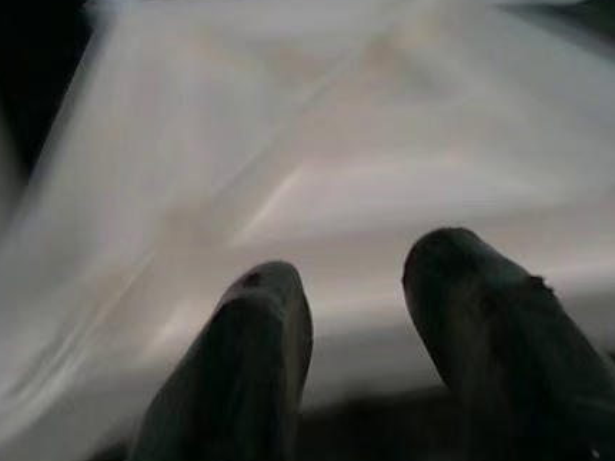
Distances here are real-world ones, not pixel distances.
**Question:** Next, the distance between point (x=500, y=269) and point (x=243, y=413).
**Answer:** ~4.1 cm.

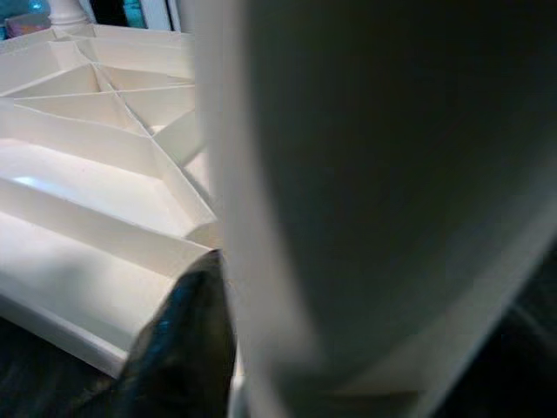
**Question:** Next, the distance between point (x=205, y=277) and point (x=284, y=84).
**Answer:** ~3.6 cm.

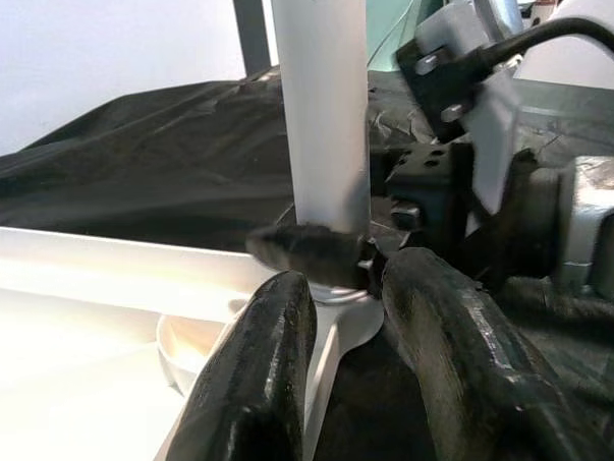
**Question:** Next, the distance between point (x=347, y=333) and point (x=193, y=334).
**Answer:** ~8.0 cm.

